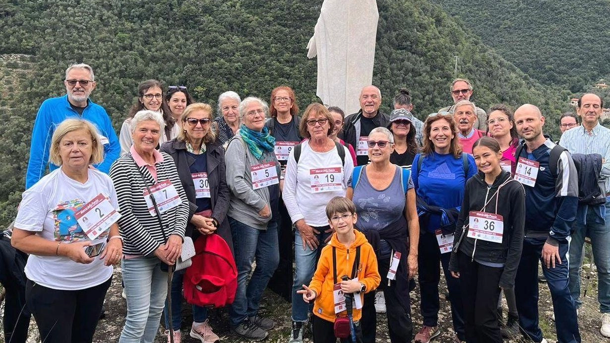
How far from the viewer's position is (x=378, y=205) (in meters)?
2.57

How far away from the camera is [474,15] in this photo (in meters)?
27.6

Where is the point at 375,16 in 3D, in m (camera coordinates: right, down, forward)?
(0.87, -1.92, 5.00)

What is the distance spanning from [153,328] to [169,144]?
1.19 metres

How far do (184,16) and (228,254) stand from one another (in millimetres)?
15263

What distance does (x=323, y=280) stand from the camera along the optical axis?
2.33 metres

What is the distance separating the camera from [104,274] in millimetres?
2121

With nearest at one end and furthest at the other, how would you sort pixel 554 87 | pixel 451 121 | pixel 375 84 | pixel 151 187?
pixel 151 187 → pixel 451 121 → pixel 375 84 → pixel 554 87

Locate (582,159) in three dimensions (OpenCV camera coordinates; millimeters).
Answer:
(2013, -90, 2934)

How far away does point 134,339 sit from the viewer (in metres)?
2.36

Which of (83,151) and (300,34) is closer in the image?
(83,151)

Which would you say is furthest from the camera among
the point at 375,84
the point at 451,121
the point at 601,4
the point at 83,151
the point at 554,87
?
the point at 601,4

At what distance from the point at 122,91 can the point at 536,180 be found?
455 inches

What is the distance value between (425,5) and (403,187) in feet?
53.1

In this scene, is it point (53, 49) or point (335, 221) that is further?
point (53, 49)

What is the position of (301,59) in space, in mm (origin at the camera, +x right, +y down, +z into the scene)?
(-132, -3979, 14352)

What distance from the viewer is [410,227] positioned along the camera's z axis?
2643 mm

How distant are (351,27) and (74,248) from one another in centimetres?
406

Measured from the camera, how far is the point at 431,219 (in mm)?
2785

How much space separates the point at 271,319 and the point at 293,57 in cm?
1230

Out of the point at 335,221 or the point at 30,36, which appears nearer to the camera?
the point at 335,221

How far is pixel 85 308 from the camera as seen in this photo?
2088 mm

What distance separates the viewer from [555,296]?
9.25 feet
